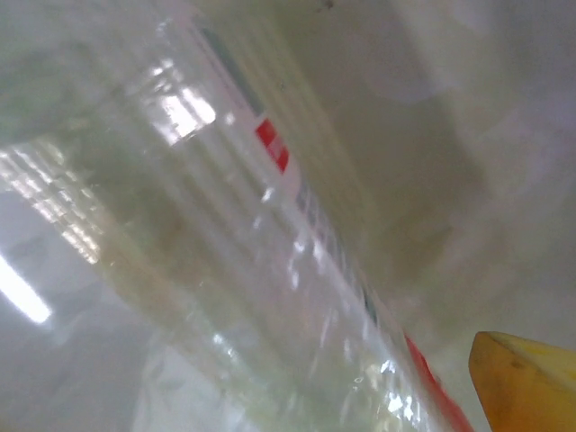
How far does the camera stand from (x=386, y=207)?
10.0 cm

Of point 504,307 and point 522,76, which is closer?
point 522,76

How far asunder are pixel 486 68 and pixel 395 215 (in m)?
0.045

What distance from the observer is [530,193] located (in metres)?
0.103

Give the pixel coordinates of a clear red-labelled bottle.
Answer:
(270,270)

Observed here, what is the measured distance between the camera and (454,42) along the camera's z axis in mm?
88

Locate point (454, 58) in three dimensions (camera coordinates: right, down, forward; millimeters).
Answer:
(42, -41, 89)

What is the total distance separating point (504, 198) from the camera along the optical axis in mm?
102

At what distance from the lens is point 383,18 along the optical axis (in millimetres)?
85

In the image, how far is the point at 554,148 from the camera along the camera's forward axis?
3.89 inches

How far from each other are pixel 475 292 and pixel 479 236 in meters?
0.020

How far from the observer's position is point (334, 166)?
0.095 m

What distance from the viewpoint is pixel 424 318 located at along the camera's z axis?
11.3 centimetres

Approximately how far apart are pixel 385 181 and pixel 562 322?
0.082 m

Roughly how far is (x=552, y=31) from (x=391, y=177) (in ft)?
0.179

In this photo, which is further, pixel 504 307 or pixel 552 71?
pixel 504 307

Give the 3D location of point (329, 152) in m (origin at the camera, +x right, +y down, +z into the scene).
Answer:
(0.011, -0.017, 0.094)
